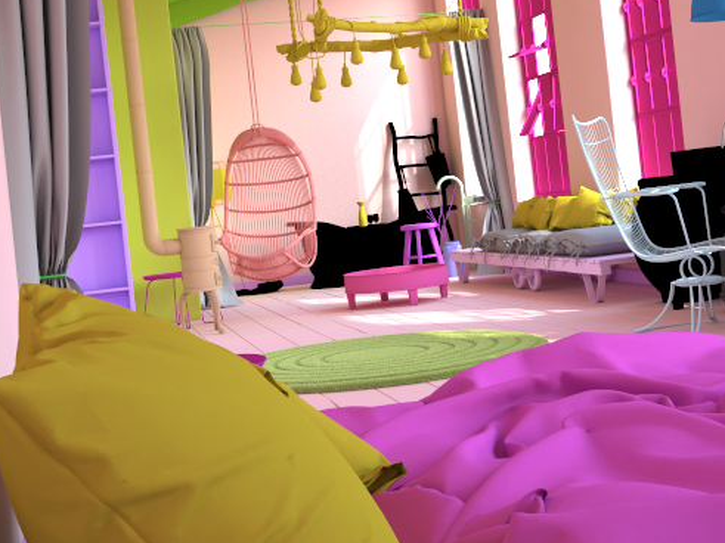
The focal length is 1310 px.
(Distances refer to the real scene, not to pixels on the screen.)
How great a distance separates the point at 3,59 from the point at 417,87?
1088 centimetres

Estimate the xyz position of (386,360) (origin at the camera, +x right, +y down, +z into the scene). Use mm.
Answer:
(123, 464, 6862)

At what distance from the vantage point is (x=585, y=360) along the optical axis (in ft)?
11.0

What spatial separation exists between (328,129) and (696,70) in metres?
6.53

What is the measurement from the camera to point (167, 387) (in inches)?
64.4

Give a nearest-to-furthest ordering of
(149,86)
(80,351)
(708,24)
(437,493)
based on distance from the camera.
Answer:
(80,351)
(437,493)
(708,24)
(149,86)

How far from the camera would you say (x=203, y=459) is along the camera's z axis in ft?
5.26

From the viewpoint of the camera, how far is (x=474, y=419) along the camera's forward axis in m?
2.96

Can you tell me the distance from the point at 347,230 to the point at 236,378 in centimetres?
1189

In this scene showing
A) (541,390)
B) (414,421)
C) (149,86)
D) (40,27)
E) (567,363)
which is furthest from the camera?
(149,86)

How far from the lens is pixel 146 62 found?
37.2 feet

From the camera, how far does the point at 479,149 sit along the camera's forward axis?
1335cm

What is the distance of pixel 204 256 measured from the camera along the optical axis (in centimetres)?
998

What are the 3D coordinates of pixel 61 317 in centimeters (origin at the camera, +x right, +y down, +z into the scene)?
(-46, 7, 201)

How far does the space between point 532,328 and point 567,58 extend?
398cm

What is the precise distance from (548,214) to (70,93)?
6872 millimetres

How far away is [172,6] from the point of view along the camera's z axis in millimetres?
14409

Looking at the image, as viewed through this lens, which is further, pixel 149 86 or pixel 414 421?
pixel 149 86

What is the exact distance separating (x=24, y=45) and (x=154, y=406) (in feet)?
11.0

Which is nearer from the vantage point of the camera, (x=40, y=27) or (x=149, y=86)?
(x=40, y=27)

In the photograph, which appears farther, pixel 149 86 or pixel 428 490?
pixel 149 86

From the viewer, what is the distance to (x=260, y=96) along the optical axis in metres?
14.8

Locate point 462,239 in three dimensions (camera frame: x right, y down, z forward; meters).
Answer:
(1.16, -0.37, 15.22)
